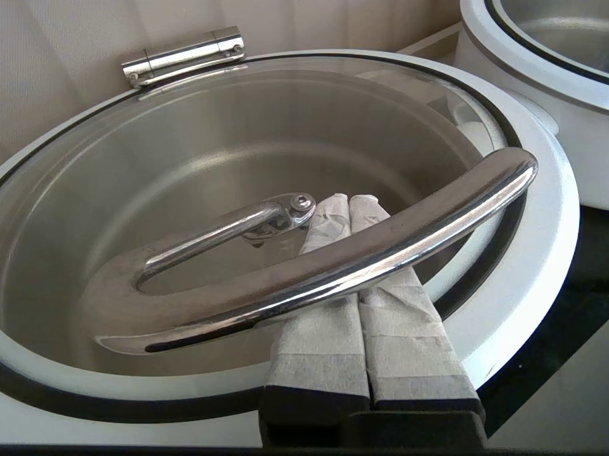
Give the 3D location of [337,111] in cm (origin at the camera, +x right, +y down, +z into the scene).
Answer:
(2.9, -10.1, 35.8)

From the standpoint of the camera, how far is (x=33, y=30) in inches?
13.66

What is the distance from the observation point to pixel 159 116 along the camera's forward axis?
362mm

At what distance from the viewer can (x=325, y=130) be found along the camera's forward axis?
370mm

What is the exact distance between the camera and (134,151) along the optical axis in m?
0.350

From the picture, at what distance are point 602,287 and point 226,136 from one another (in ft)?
1.177

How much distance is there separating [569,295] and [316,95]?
10.89 inches

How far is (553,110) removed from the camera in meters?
0.336

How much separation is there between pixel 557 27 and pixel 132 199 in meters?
0.557

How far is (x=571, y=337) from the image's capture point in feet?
1.042

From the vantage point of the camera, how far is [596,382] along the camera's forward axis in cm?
29.3

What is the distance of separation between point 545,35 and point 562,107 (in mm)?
256

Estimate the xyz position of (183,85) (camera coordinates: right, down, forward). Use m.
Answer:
(-0.109, -0.129, 0.375)

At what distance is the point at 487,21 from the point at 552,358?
0.302 m

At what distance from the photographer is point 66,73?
1.238 ft

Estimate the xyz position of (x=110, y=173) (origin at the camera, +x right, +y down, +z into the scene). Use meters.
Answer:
(-0.156, -0.044, 0.335)

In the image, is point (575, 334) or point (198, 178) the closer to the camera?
point (575, 334)

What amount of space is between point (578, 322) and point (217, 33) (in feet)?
1.362

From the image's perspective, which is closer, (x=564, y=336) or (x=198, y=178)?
(x=564, y=336)

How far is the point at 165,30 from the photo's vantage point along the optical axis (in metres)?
0.398
